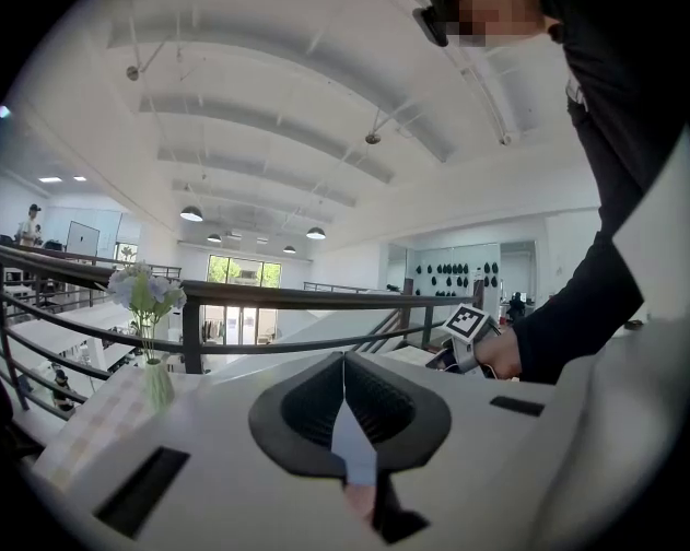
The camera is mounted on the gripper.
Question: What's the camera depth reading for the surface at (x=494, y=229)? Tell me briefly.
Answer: Looks like 2.91 m.

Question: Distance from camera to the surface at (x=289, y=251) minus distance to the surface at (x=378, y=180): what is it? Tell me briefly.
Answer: by 3.09 m

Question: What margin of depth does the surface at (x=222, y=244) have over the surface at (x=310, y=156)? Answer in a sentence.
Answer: That's about 2.68 m.

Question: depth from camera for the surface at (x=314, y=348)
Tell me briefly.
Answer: Roughly 0.69 m.

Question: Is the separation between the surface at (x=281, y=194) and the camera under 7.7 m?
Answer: yes

